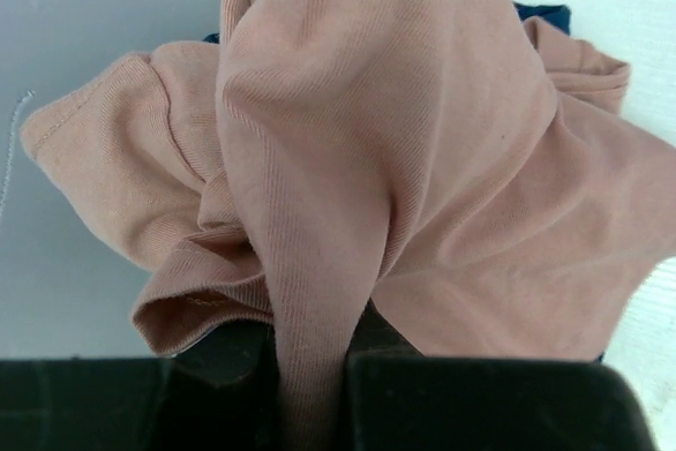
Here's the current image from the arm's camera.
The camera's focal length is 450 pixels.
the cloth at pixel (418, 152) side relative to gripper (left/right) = right
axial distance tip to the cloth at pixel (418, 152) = 1.2 centimeters
